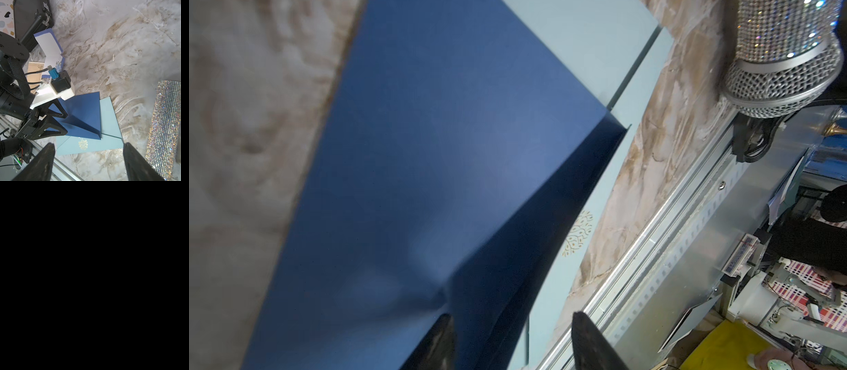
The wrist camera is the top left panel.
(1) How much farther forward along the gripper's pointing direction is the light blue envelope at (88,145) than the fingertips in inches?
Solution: 4.6 inches
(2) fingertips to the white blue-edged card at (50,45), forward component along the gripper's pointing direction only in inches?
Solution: 13.0 inches
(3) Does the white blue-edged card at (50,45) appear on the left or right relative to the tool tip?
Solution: left
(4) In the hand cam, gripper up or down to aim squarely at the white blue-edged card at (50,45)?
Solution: up
